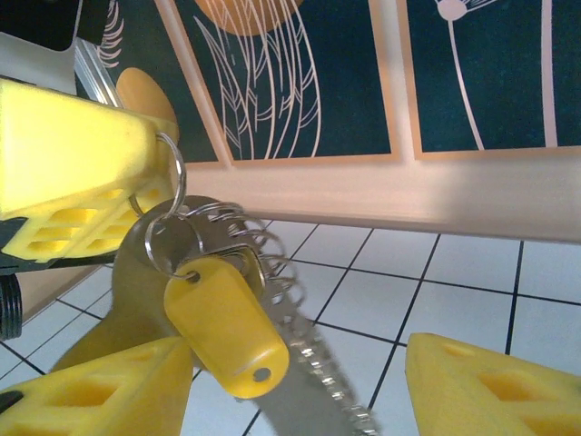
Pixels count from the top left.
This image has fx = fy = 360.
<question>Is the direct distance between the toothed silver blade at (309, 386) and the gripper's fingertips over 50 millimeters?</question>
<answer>no</answer>
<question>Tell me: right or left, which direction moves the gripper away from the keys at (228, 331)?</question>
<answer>right</answer>
